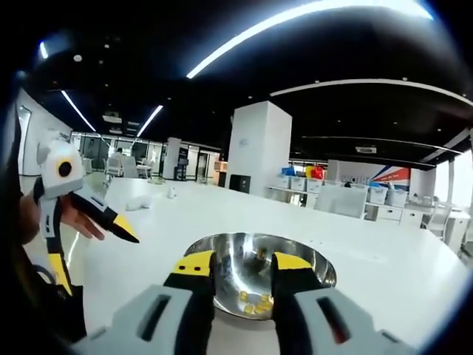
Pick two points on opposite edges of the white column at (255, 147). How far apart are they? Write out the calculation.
True size ≈ 138.5 cm
Opposite edges: (230, 144), (289, 151)
Size in pixels = √((289 - 230)² + (151 - 144)²) = 59 px
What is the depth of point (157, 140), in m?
5.710
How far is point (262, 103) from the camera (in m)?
3.098
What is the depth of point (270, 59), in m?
1.941
